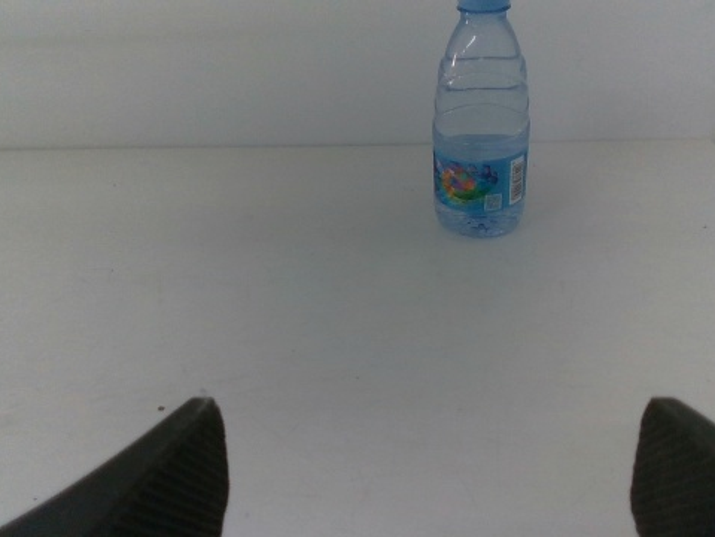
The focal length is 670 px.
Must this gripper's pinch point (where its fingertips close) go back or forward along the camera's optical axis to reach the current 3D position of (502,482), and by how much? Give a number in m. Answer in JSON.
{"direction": "forward", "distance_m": 0.175}

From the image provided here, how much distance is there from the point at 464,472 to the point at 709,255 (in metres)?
0.249

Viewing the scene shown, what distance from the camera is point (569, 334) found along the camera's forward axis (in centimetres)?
37.6

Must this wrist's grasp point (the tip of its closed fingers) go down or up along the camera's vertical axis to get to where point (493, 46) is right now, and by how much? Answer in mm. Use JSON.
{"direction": "up", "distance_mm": 172}

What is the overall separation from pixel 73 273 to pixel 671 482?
0.442 metres

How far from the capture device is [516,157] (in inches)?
17.34

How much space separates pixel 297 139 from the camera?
2.109 feet

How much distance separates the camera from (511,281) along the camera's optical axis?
1.398 ft

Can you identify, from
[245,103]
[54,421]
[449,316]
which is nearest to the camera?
[54,421]

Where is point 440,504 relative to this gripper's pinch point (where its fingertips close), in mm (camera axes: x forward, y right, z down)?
(169, 23, 68)

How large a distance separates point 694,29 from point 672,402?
1.748 ft

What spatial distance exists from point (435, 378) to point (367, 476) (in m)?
0.073

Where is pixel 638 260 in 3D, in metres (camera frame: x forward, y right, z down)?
(0.436, 0.184, -0.005)

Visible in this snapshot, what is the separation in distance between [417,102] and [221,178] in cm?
18.8

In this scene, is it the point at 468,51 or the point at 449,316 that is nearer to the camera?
the point at 449,316

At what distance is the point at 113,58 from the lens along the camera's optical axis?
617 mm

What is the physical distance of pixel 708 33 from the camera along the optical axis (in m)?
0.546

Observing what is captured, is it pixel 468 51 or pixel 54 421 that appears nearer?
pixel 54 421

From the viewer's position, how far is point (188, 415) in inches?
4.24

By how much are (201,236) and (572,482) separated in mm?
321

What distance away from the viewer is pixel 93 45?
0.613 m

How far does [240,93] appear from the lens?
2.044 ft

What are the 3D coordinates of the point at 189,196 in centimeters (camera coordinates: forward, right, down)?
(56.4, -13.8, -6.0)

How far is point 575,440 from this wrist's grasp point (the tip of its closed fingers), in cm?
21.7

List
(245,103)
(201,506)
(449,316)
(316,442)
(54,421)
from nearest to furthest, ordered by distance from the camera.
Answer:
(201,506)
(316,442)
(54,421)
(449,316)
(245,103)

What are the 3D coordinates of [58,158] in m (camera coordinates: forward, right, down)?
(0.650, -0.281, -0.103)
